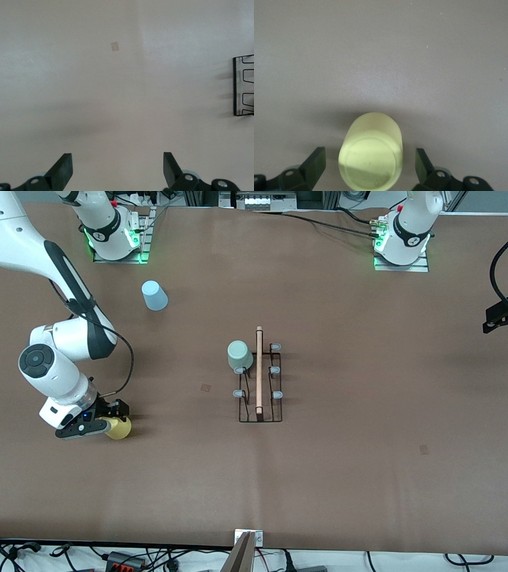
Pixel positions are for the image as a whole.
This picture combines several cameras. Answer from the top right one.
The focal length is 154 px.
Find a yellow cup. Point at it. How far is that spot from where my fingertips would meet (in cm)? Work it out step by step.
Where the fingertips would meet: pixel (372, 152), depth: about 16.4 cm
Yellow cup: pixel (373, 150), depth: about 12.7 cm
Forward = object depth - fingertip depth = 12.7 - 16.4 = -3.7 cm
Right of the fingertips: about 0.4 cm
Down from the fingertips: about -1.4 cm
Straight-line distance = sqrt(forward^2 + right^2 + down^2) = sqrt((-3.7)^2 + 0.4^2 + (-1.4)^2) = 4.0 cm
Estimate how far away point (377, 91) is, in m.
0.21
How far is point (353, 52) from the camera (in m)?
0.21
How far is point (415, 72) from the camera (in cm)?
21.5
